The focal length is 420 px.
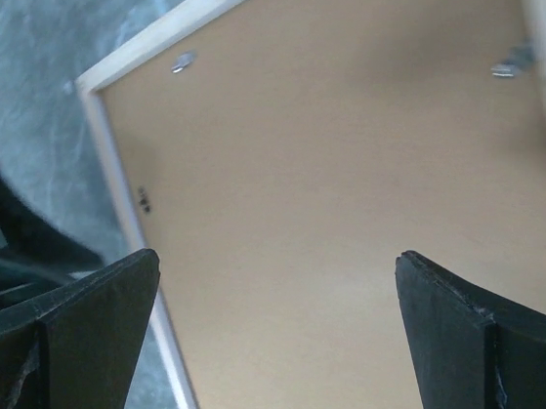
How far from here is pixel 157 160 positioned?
34.7 centimetres

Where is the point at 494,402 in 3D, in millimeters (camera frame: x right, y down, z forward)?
(41, 37, 76)

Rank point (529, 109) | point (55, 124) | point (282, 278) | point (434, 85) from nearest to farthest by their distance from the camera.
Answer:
point (529, 109) → point (434, 85) → point (282, 278) → point (55, 124)

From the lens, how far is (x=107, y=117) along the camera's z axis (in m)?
0.375

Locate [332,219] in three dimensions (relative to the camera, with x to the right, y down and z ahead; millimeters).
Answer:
(37, 9, 259)

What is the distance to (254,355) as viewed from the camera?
0.330m

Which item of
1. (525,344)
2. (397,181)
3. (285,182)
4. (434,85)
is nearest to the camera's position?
(525,344)

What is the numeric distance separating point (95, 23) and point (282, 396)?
33.6 centimetres

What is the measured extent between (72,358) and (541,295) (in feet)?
0.661

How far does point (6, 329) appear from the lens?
7.9 cm

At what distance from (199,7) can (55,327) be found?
24.5 centimetres

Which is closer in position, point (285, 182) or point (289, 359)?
point (285, 182)

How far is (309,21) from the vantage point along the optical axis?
0.233 m

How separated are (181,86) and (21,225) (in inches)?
6.81

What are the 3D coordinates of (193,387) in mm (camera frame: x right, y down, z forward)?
(-72, 168, 391)

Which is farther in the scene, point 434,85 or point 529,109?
point 434,85

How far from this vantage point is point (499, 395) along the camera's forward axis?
0.241 ft

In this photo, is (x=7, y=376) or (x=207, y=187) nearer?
(x=7, y=376)

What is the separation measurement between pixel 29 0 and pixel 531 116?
44.0 cm

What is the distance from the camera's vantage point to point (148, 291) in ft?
0.469

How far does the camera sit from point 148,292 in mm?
143

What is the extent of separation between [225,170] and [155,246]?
0.116m

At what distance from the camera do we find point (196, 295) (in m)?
0.355
